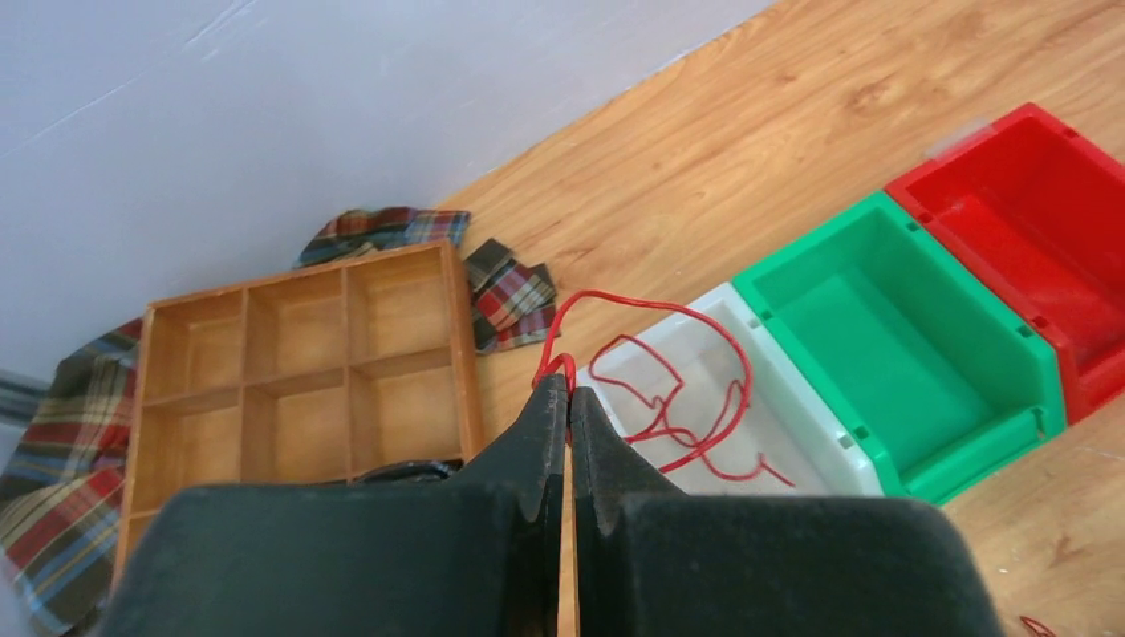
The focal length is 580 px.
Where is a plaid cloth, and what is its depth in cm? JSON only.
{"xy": [64, 474], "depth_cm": 45.4}
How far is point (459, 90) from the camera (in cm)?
48.2
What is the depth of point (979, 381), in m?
0.379
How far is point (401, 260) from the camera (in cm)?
46.9
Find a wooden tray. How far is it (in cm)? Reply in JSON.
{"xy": [307, 385], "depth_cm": 45.9}
